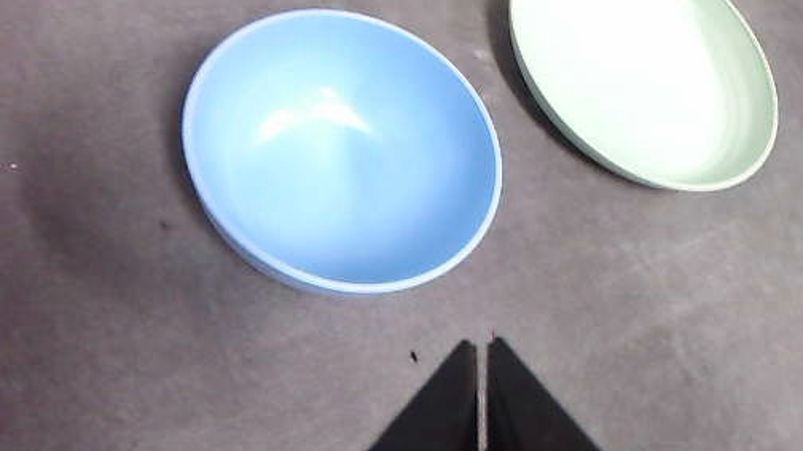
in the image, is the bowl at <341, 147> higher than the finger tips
Yes.
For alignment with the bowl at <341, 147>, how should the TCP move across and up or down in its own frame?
It's 71 mm to the left and 36 mm down in the gripper's frame.
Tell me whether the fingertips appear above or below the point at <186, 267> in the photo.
In the photo, the fingertips are below the point at <186, 267>.
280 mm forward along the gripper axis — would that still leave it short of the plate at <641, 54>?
yes
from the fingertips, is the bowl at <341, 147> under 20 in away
yes
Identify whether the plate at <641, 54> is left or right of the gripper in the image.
I'd say right.
